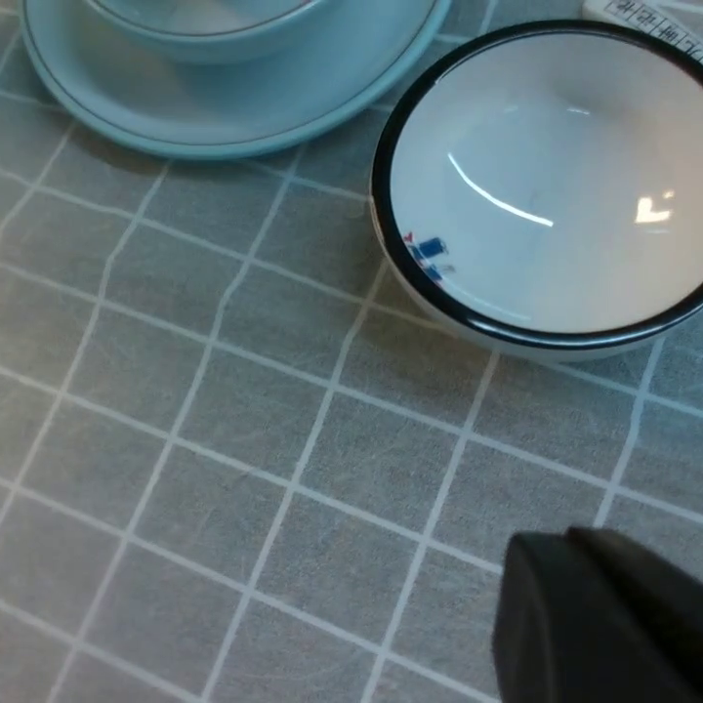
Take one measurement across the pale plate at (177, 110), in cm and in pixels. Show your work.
Real size ~ 14.6 cm
Edges: (42, 79), (398, 79)
Apparent size = 398 - 42 = 356 px
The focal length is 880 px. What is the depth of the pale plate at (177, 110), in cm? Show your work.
Depth = focal length * real size / apparent size = 880 * 14.6 / 356 = 36.1 cm
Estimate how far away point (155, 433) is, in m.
0.328
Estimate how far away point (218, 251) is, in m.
0.345
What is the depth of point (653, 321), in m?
0.255
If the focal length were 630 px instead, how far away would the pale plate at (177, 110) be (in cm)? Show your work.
Depth = focal length * real size / apparent size = 630 * 14.6 / 356 = 25.8 cm
